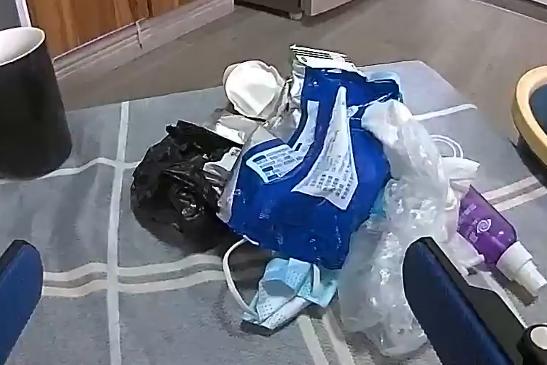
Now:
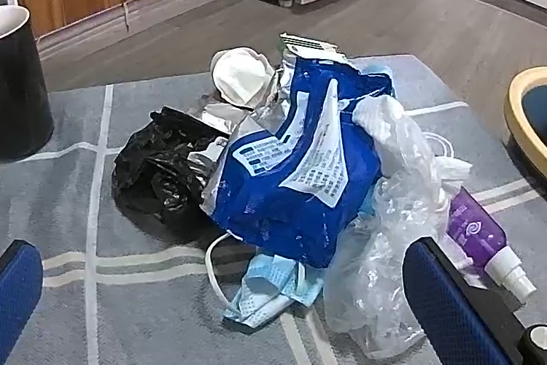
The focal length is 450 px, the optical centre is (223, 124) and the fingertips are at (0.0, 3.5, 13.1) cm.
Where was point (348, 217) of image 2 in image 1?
[360, 219]
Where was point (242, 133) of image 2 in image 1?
[255, 142]
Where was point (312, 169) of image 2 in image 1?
[322, 173]
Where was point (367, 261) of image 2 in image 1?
[379, 260]
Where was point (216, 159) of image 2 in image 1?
[231, 168]
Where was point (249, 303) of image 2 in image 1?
[266, 306]
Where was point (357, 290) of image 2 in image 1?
[370, 288]
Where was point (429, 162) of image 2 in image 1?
[436, 163]
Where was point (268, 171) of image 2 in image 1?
[281, 178]
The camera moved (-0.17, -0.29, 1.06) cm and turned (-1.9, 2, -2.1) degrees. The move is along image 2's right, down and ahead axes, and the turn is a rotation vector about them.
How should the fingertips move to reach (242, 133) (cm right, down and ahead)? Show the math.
Same point in image 1: (255, 142)
Lens distortion: small
With the camera's turn undone = (255, 142) rotated by (1.9, -2, 2.1) degrees = (239, 128)
Parallax in y = 128 - 133 = -5 px, too small to triangulate
Estimated depth ~ 27.1 cm
Right of the camera = (x - centre x) * depth / focal length = (242 - 223) * 27.1 / 450 = 1.1 cm
Down from the camera = (y - centre y) * depth / focal length = (133 - 124) * 27.1 / 450 = 0.5 cm
Offset = (right, down, depth) - fingertips = (1.1, 0.5, 27.1) - (0.0, 3.5, 13.1) = (1.1, -3.0, 14.0) cm
Would closing now pinch that exact spot? no
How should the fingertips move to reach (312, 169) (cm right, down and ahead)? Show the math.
Same point in image 1: (322, 173)
Lens distortion: small
With the camera's turn undone = (322, 173) rotated by (1.9, -2, 2.1) degrees = (304, 161)
Parallax in x = 304 - 312 = -8 px, too small to triangulate
Estimated depth ~ 24.0 cm
Right of the camera = (x - centre x) * depth / focal length = (312 - 223) * 24.0 / 450 = 4.7 cm
Down from the camera = (y - centre y) * depth / focal length = (169 - 124) * 24.0 / 450 = 2.4 cm
Offset = (right, down, depth) - fingertips = (4.7, 2.4, 24.0) - (0.0, 3.5, 13.1) = (4.7, -1.1, 10.9) cm
Would closing now pinch that exact spot? no
